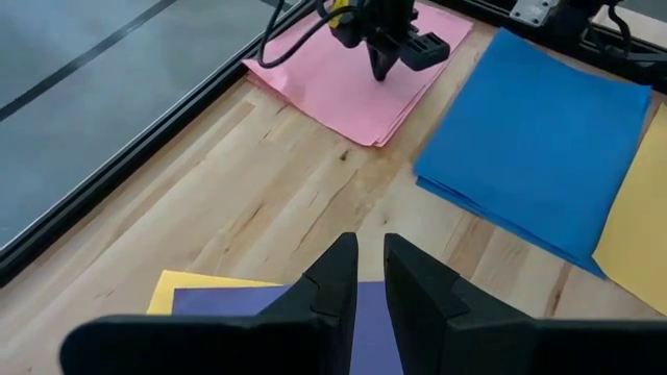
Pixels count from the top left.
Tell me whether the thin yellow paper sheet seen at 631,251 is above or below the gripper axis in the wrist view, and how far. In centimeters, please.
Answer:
Down: 14.0cm.
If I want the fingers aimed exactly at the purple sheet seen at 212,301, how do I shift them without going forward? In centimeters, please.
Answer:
Left: 14.0cm; down: 17.3cm.
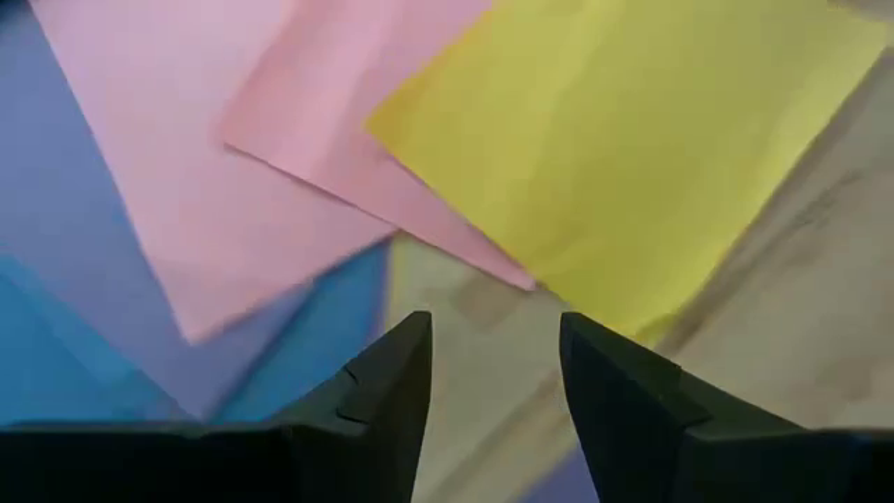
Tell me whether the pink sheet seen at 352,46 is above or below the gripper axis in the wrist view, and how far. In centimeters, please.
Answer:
Up: 8.5cm.
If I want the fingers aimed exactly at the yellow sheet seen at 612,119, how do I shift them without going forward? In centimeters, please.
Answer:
Right: 10.0cm; up: 3.7cm.
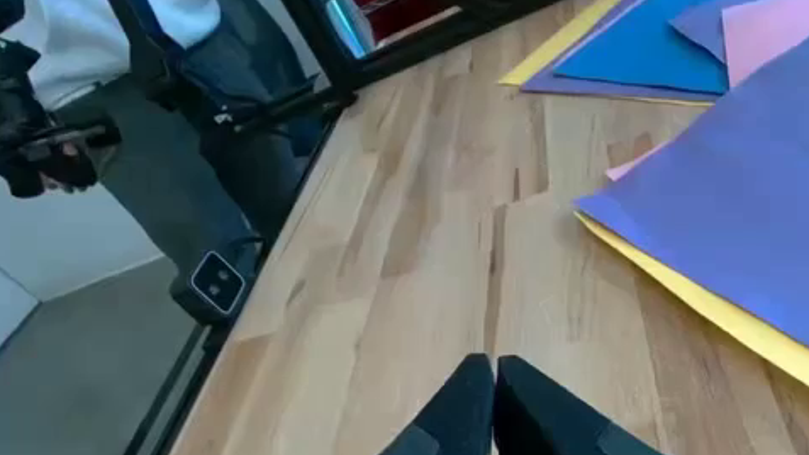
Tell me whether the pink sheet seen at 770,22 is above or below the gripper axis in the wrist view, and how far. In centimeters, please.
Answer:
Up: 9.7cm.
